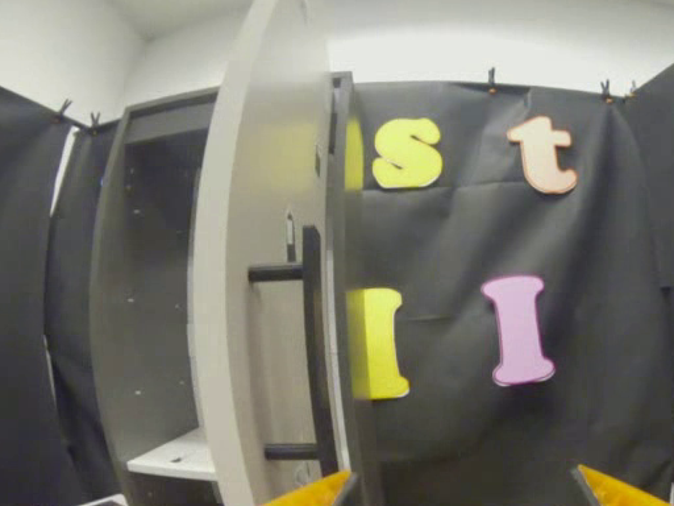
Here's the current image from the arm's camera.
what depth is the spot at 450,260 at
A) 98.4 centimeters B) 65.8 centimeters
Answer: A) 98.4 centimeters
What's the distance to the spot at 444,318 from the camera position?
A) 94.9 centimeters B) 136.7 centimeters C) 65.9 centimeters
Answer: A) 94.9 centimeters
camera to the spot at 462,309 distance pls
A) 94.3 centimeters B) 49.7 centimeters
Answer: A) 94.3 centimeters
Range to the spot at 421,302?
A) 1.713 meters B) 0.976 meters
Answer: B) 0.976 meters
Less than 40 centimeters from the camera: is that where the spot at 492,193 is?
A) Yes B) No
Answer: B) No
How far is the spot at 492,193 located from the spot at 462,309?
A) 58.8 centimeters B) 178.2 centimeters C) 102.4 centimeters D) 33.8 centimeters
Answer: D) 33.8 centimeters
